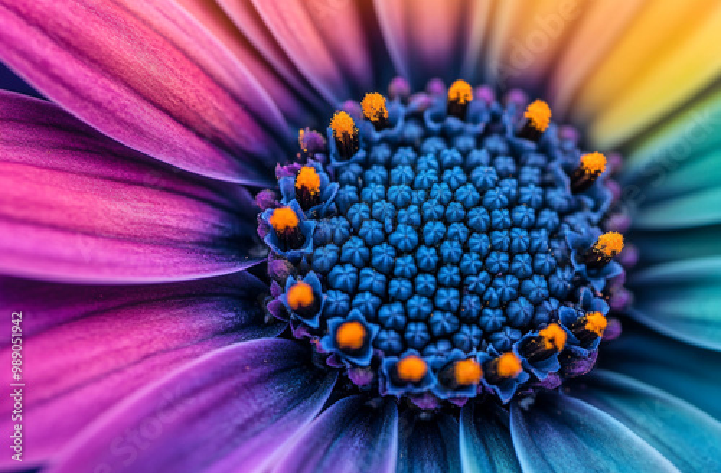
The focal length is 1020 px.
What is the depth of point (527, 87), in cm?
4.4
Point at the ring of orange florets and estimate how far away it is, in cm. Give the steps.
Location: (443, 245)
Edges: (261, 214), (622, 277)
Apparent span = sqrt((622 - 261)^2 + (277 - 214)^2) = 366 px
Physical span ≈ 1.4 cm
Distance = focal length * physical span / apparent span = 1020 * 1.4 / 366 = 3.9 cm
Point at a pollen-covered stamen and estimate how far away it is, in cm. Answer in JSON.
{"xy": [345, 134], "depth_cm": 4.0}
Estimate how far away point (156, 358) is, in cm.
3.4
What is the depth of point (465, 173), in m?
0.040
